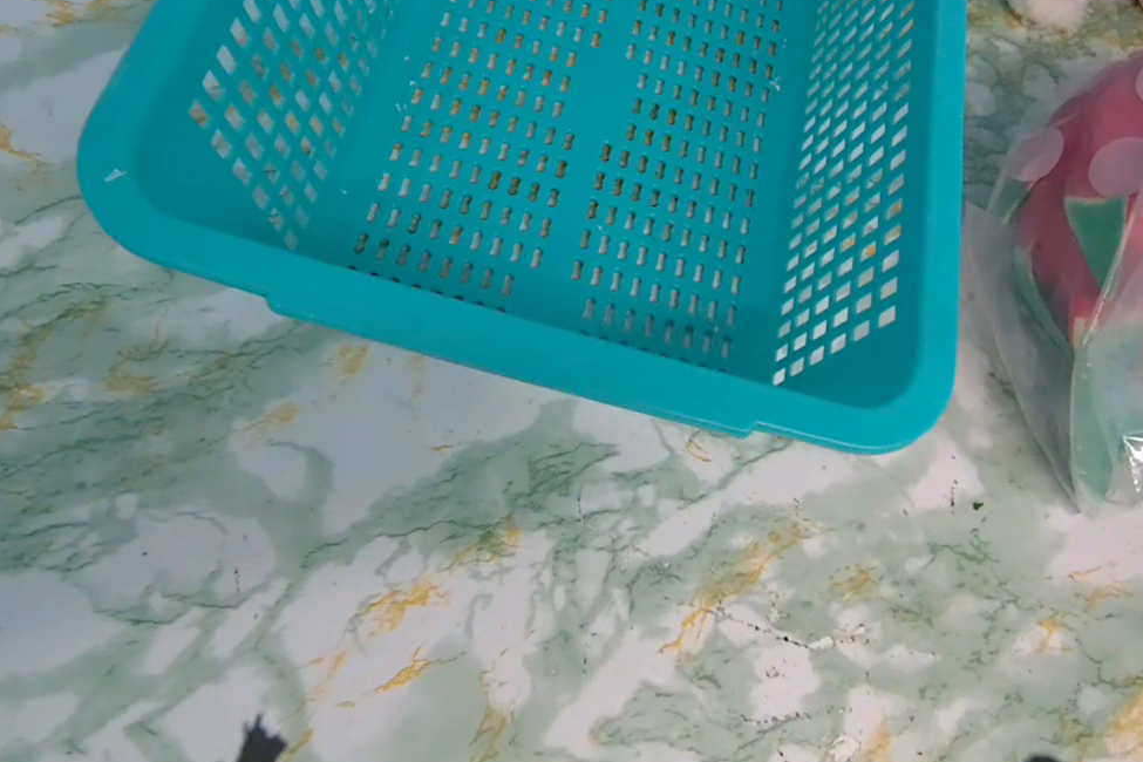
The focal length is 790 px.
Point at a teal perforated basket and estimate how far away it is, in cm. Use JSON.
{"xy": [532, 94], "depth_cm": 38.0}
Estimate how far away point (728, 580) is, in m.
0.32
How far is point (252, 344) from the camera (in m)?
0.31
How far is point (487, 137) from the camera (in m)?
0.37
